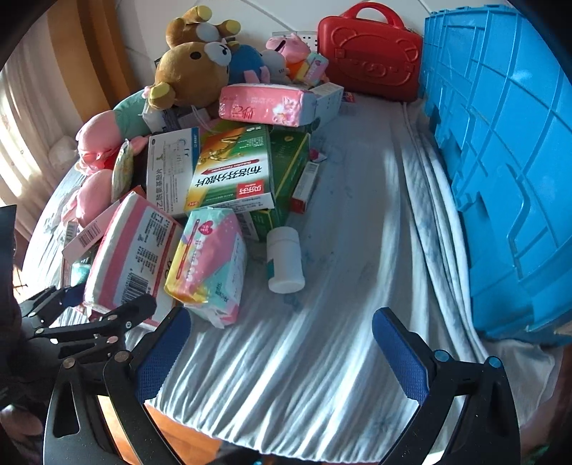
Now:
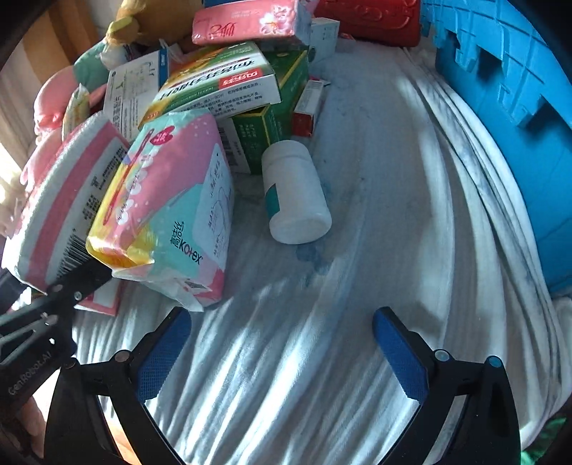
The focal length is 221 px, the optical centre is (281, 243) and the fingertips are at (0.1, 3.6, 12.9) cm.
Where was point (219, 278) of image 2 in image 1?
[236, 309]
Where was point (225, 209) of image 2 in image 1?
[241, 270]
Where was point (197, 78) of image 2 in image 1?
[222, 172]
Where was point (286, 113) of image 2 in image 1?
[286, 196]
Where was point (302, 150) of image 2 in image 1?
[293, 234]
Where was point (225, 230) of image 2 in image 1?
[241, 282]
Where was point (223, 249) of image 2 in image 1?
[239, 293]
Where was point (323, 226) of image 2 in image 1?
[299, 286]
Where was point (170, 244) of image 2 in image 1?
[215, 294]
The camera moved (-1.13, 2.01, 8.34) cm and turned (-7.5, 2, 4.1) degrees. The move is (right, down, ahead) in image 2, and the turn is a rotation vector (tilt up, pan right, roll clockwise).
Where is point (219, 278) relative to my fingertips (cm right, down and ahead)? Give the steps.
In image 1: (236, 309)
Lens distortion: small
Without the rotation = (236, 309) rotated by (7.5, -2, -4.1) degrees = (233, 282)
Shift in x = 233 − 219 = 14 px
Pixels from centre = 233 − 281 = -48 px
Depth = (focal length × move right − pixels from centre × move ahead) ÷ shift = (221 × (-1.13) − (-48) × 8.34) ÷ 14 = (-249.73 − (-400.32)) ÷ 14 = 150.59 ÷ 14 = 10.8 cm
Right of the camera = (x − centre x) × depth ÷ focal length = (219 − 281) × 10.8 ÷ 221 = -3.0 cm
Down from the camera = (y − centre y) × depth ÷ focal length = (278 − 243) × 10.8 ÷ 221 = 1.7 cm
Offset = (right, down, depth) − fingertips = (-3.0, 1.7, 10.8) − (0.1, 3.6, 12.9) = (-3.1, -1.9, -2.1) cm
Is that point where the fingertips would close? no
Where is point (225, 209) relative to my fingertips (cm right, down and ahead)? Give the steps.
In image 1: (241, 270)
Lens distortion: small
Without the rotation = (241, 270) rotated by (7.5, -2, -4.1) degrees = (234, 244)
Shift in y = 244 − 209 = 35 px
Pixels from centre = 244 − 243 = 1 px
Depth = (focal length × move down − pixels from centre × move ahead) ÷ shift = (221 × 2.01 − 1 × 8.34) ÷ 35 = (444.21 − 8.34) ÷ 35 = 435.87 ÷ 35 = 12.5 cm
Right of the camera ≈ -3.3 cm
Down from the camera ≈ -2.0 cm
Offset = (right, down, depth) − fingertips = (-3.3, -2.0, 12.5) − (0.1, 3.6, 12.9) = (-3.4, -5.6, -0.4) cm
Is that point where the fingertips would close? no
